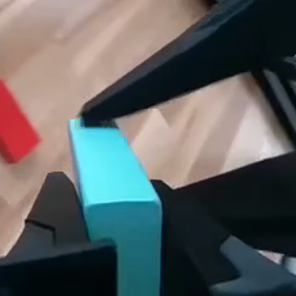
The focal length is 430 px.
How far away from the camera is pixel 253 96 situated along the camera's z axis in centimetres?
61.9

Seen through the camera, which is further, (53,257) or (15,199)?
(15,199)

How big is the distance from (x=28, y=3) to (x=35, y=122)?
4.05 inches

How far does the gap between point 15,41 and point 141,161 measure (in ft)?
0.571

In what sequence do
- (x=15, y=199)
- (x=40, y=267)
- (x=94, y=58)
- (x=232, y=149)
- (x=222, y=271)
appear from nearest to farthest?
1. (x=40, y=267)
2. (x=222, y=271)
3. (x=15, y=199)
4. (x=94, y=58)
5. (x=232, y=149)

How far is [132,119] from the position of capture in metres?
0.431

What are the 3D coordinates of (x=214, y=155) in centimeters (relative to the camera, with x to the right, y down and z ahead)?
(7.9, 0.8, 53.0)

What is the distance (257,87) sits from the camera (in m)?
0.631

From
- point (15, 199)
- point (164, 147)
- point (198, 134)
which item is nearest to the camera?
point (15, 199)

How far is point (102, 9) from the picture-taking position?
41.4 cm

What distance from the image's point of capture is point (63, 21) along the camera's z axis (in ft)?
1.232

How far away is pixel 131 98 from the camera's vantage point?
12.5cm

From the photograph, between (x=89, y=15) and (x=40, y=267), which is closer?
(x=40, y=267)

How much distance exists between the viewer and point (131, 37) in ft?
1.448

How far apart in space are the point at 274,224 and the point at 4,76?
25.7cm

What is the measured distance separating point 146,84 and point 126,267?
0.057m

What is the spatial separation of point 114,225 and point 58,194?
0.016 metres

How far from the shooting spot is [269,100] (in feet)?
2.127

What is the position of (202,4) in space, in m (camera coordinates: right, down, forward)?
(0.069, -0.186, 0.548)

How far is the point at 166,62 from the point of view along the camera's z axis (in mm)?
123

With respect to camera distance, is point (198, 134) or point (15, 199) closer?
point (15, 199)

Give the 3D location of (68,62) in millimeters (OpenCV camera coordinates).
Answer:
(-72, -78, 376)

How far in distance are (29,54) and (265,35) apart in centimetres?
26.3
